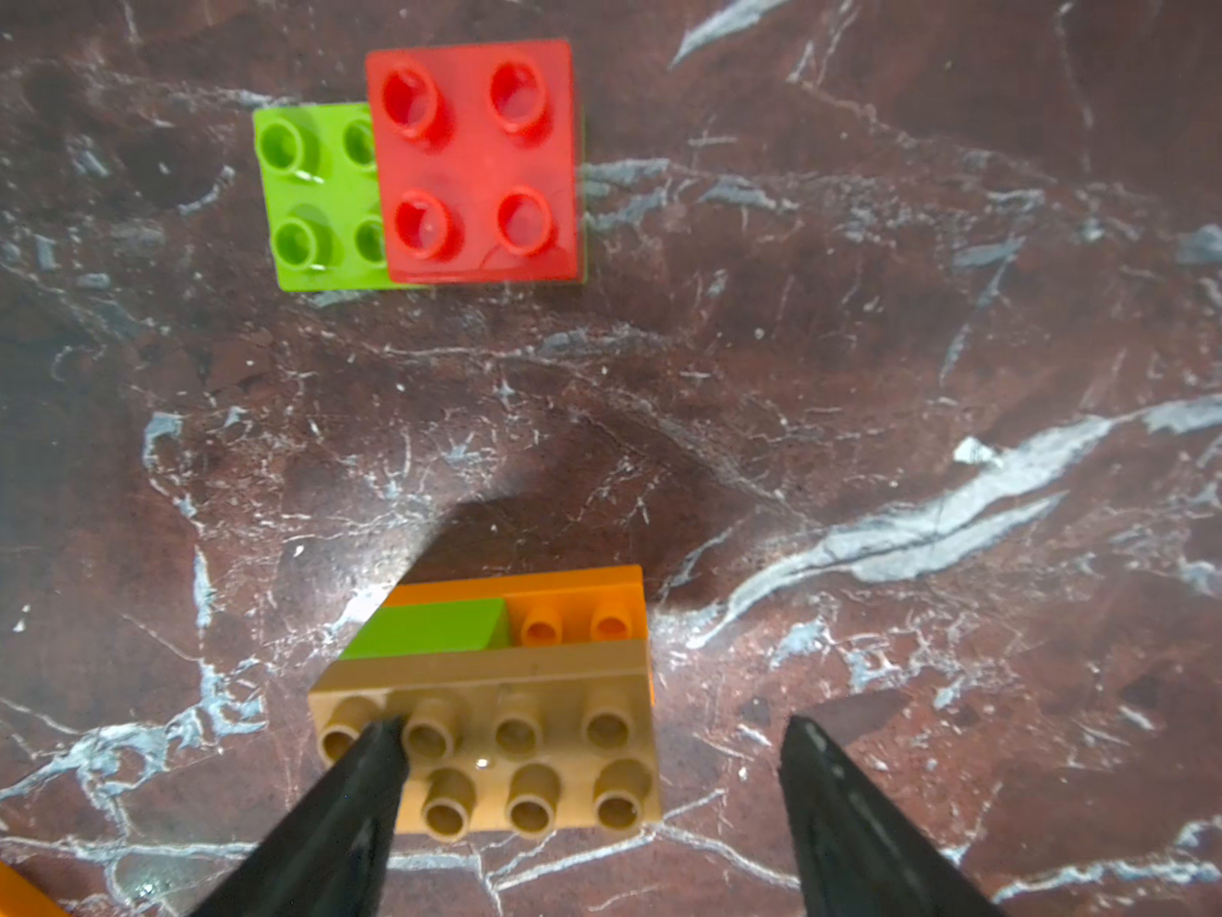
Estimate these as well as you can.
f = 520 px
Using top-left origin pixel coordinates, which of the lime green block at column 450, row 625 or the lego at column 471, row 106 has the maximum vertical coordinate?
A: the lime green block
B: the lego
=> A
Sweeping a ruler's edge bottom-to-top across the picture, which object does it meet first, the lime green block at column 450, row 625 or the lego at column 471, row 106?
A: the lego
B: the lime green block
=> B
